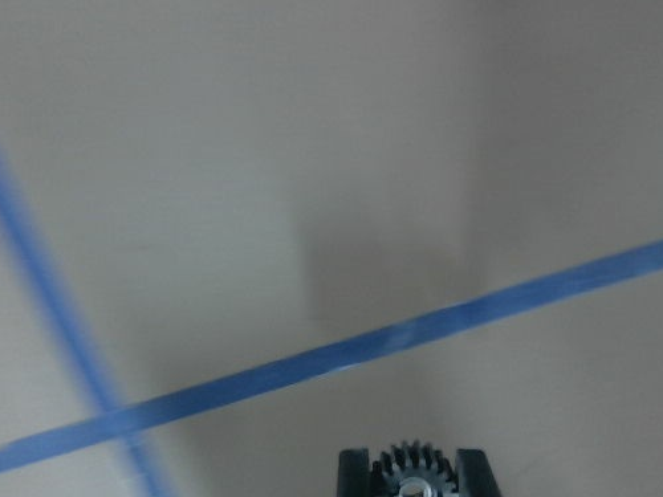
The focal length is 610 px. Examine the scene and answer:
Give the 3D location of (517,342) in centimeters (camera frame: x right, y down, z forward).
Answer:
(6.5, 3.3, 21.0)

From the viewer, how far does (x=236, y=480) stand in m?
0.222

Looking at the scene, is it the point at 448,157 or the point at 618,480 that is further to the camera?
the point at 618,480

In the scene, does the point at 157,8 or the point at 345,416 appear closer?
the point at 157,8

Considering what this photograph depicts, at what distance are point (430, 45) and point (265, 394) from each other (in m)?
0.128

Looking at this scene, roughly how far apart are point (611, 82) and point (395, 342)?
110mm

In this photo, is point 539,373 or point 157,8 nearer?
point 157,8

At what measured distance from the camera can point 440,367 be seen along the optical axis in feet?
0.696

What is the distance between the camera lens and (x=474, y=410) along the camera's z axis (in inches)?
8.46

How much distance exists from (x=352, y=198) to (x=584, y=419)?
4.54 inches

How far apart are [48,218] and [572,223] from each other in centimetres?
17.2

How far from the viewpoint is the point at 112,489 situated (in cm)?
22.3

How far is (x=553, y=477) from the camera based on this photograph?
0.721 ft

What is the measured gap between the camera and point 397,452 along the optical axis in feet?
0.497

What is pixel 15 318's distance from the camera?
0.694ft

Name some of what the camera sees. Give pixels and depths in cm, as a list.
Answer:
- small dark bearing gear [414,491]: 13.7 cm

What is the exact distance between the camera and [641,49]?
190 mm

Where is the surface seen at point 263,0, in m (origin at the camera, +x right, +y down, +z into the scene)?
(-0.021, -0.075, 0.190)
